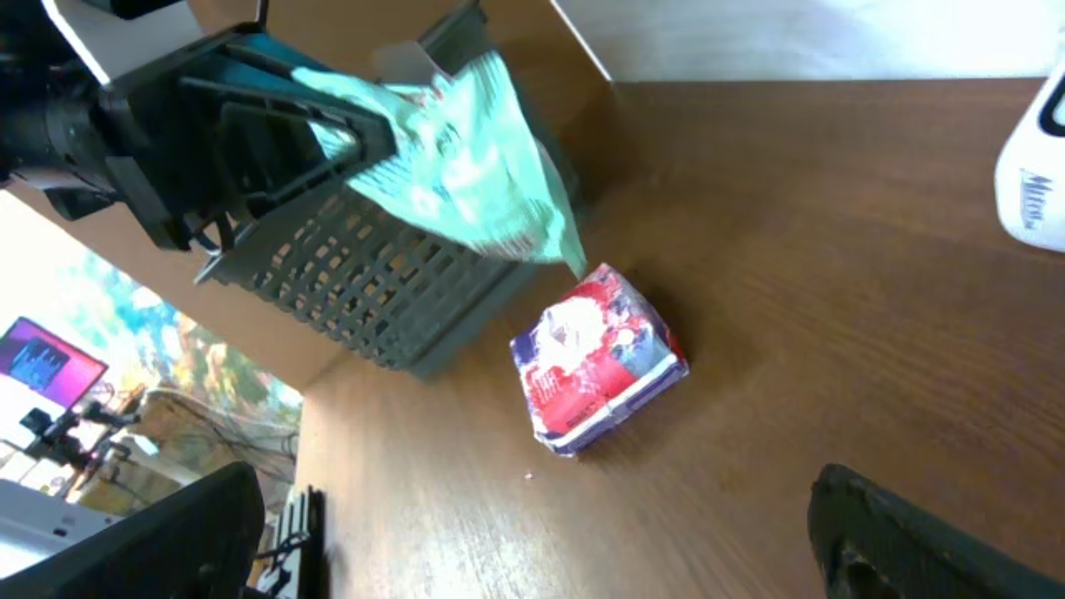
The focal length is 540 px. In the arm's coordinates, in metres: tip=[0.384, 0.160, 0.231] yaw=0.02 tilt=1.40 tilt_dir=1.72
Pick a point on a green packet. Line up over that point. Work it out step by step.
Green packet: pixel (468, 182)
Spot straight below the gripper: below the picture
Error right in the picture ≈ -0.019 m
Error up in the picture ≈ 0.131 m
Picture right, in the arm's axes = (cos(yaw), sin(yaw)) = (cos(0.02), sin(0.02)) = (1.000, 0.020)
Picture up, in the arm's axes = (-sin(yaw), cos(yaw)) = (-0.020, 1.000)
Move = error right * picture right + error up * picture up = -0.019 * (1.000, 0.020) + 0.131 * (-0.020, 1.000) = (-0.022, 0.131) m
Target = tip + move = (0.384, 0.160) + (-0.022, 0.131) = (0.362, 0.291) m
Length of the move = sqrt((-0.022)^2 + 0.131^2) = 0.133 m
Lined up to begin with (within 0.02 m)? 0.133 >= 0.02, so no
